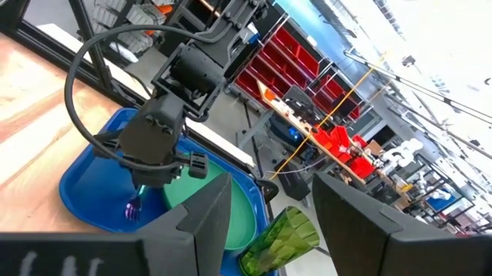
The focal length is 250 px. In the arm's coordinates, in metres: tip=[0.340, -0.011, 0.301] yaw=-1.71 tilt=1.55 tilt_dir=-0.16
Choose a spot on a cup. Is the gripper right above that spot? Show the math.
Cup: pixel (287, 240)
Spot straight below the gripper: below the image
Gap right in the image ≈ 0.222 m
Gap up in the image ≈ 0.242 m
Image right, in the arm's axes = (cos(yaw), sin(yaw)) = (cos(-1.71), sin(-1.71)) = (-0.139, -0.990)
Image up, in the arm's axes = (-sin(yaw), cos(yaw)) = (0.990, -0.139)
Move = gap right · image right + gap up · image up = 0.222 · (-0.139, -0.990) + 0.242 · (0.990, -0.139) = (0.209, -0.253) m
Goal = tip + move = (0.340, -0.011) + (0.209, -0.253) = (0.549, -0.264) m
Distance to move = √(0.209² + (-0.253)²) = 0.328 m
Lined up (within 0.02 m)? 0.328 ≥ 0.02, so no
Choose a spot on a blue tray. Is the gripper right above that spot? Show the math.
Blue tray: pixel (96, 186)
Spot straight below the gripper: below the image
Gap right in the image ≈ -0.091 m
Gap up in the image ≈ 0.245 m
Image right, in the arm's axes = (cos(yaw), sin(yaw)) = (cos(-1.71), sin(-1.71)) = (-0.139, -0.990)
Image up, in the arm's axes = (-sin(yaw), cos(yaw)) = (0.990, -0.139)
Move = gap right · image right + gap up · image up = -0.091 · (-0.139, -0.990) + 0.245 · (0.990, -0.139) = (0.255, 0.056) m
Goal = tip + move = (0.340, -0.011) + (0.255, 0.056) = (0.595, 0.045) m
Distance to move = √(0.255² + 0.056²) = 0.261 m
Lined up (within 0.02 m)? 0.261 ≥ 0.02, so no
